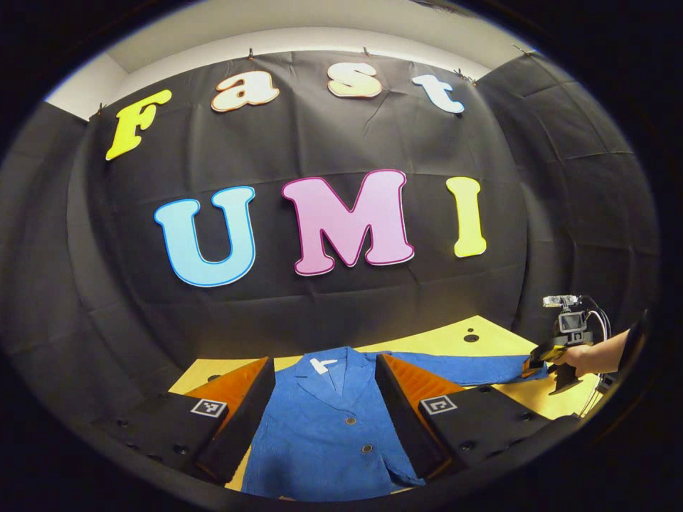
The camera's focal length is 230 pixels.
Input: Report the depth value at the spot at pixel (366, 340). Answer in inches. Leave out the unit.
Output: 29.0
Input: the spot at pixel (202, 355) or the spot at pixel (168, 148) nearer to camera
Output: spot at pixel (168, 148)
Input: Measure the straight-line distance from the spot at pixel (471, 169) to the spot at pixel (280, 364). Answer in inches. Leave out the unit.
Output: 39.6
